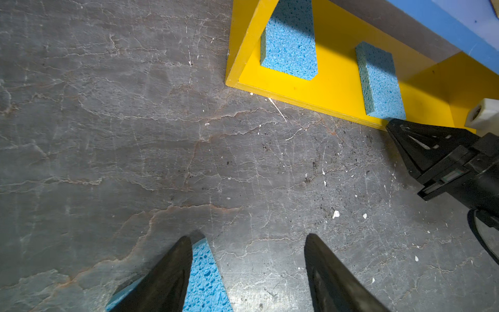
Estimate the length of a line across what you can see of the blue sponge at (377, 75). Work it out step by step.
True size ≈ 12.2 cm
Endpoints: (372, 45), (386, 119)
Apparent size = √((386 - 372)² + (119 - 45)²) = 75 px
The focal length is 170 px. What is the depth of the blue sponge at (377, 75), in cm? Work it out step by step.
Distance from the camera = focal length × true size / apparent size = 170 × 12.2 / 75 = 27.7 cm
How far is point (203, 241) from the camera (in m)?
0.152
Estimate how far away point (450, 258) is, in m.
0.284
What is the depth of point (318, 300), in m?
0.081
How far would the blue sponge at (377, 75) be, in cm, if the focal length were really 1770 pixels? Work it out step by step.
Distance from the camera = focal length × true size / apparent size = 1770 × 12.2 / 75 = 287.9 cm
